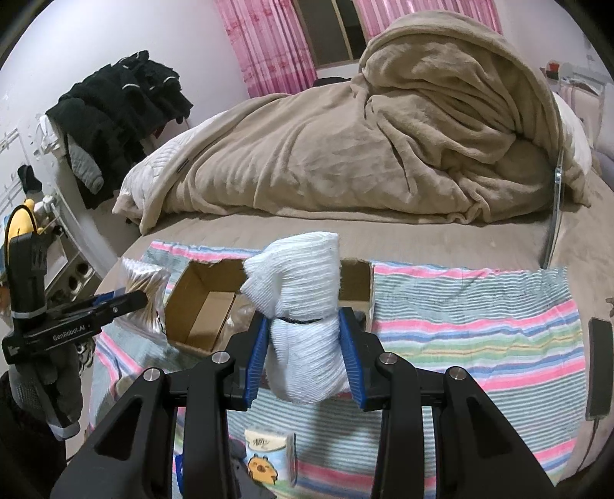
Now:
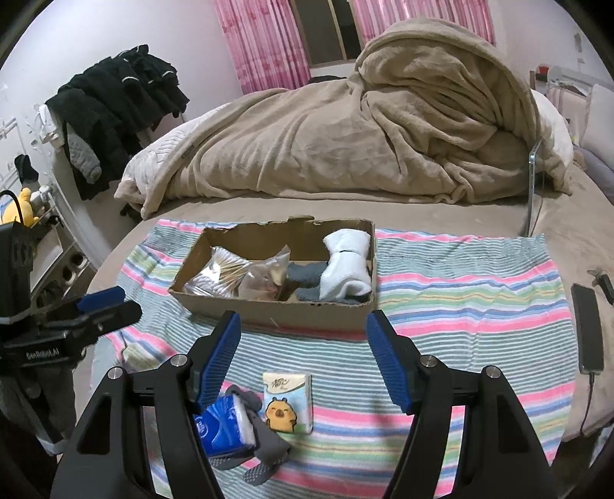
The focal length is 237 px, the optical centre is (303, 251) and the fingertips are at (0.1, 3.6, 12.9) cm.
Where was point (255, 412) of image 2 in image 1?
[239, 460]
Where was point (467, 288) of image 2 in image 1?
[477, 339]
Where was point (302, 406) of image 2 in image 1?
[283, 465]
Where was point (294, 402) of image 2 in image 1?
[275, 461]
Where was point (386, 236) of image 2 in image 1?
[390, 271]
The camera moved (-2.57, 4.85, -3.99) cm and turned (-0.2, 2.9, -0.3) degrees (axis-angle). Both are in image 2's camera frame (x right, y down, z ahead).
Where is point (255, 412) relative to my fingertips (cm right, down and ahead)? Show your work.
In image 1: (239, 460)
Lens distortion: too large to triangulate
Depth: about 21.2 cm
Right of the camera: about -5.3 cm
Down from the camera: about 17.6 cm
Offset = (right, down, depth) - fingertips = (-5.3, 17.6, 21.2) - (0.1, 3.6, 12.9) = (-5.4, 14.0, 8.3) cm
Between the fingers? no
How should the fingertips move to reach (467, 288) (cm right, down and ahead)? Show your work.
In image 1: (477, 339)
Lens distortion: too large to triangulate
Depth: about 24.0 cm
Right of the camera: about 20.3 cm
Down from the camera: about 4.6 cm
Offset = (right, down, depth) - fingertips = (20.3, 4.6, 24.0) - (0.1, 3.6, 12.9) = (20.2, 1.0, 11.1) cm
Between the fingers? no
